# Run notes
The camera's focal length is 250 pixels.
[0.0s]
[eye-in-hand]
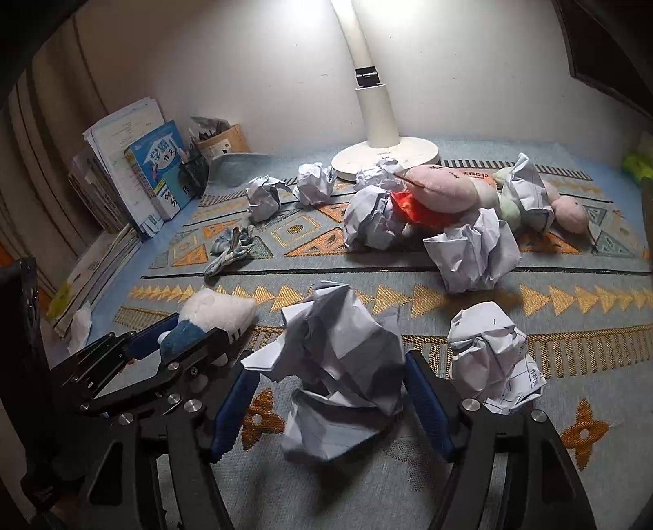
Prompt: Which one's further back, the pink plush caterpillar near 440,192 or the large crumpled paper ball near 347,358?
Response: the pink plush caterpillar

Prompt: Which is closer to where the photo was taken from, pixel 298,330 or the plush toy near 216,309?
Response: pixel 298,330

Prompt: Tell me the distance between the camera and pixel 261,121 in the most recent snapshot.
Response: around 39.3 cm

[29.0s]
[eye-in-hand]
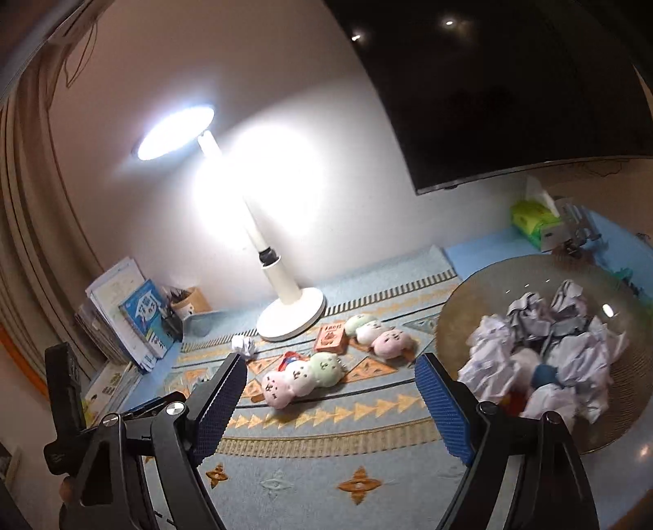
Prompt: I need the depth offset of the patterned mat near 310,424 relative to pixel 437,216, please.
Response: around -18.7 cm

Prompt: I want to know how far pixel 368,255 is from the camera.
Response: around 53.0 cm

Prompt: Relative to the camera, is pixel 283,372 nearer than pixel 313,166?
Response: yes

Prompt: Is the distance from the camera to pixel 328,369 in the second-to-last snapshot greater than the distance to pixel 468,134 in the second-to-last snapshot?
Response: no

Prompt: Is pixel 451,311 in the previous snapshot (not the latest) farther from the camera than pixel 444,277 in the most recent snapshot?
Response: no

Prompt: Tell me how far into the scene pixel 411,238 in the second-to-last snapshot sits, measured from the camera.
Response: around 20.0 cm

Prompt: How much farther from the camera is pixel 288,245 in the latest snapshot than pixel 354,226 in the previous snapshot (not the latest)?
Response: 35.7 cm

